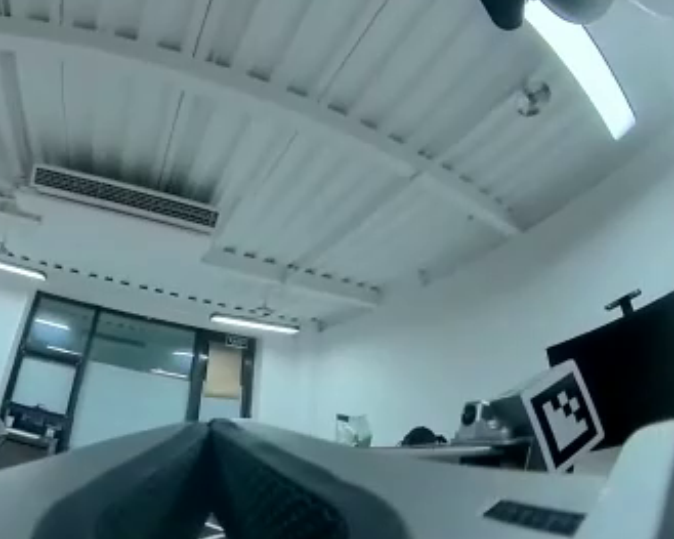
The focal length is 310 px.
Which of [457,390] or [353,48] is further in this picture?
[457,390]

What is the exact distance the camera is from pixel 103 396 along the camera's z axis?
3.706 meters

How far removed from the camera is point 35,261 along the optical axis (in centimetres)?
331.2

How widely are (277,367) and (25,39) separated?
5.626m

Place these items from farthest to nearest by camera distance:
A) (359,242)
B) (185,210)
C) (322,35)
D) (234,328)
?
(234,328) > (359,242) > (185,210) > (322,35)

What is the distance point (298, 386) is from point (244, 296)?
2.003 metres

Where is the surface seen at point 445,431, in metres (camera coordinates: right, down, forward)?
(1.337, 1.814, 3.510)

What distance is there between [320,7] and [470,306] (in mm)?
3403

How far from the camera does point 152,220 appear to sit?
2273 mm

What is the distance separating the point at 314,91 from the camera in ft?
6.629

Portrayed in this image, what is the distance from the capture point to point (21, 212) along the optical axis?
214.5 cm

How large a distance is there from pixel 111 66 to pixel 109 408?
485.0cm

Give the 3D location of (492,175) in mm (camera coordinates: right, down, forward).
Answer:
(1555, -882, 3055)

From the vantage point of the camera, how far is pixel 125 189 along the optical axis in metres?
2.073

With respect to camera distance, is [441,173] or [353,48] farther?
[441,173]

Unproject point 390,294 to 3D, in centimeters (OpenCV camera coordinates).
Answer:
(80.2, 36.6, 486.4)

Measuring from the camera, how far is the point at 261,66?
5.832 feet

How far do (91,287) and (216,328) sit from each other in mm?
2369

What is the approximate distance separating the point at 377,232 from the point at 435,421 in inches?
90.54

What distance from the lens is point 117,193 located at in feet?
6.699

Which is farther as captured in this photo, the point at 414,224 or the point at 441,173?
the point at 414,224

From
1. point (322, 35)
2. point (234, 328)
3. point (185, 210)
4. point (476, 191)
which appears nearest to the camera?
point (322, 35)

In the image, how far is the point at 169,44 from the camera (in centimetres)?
147.1
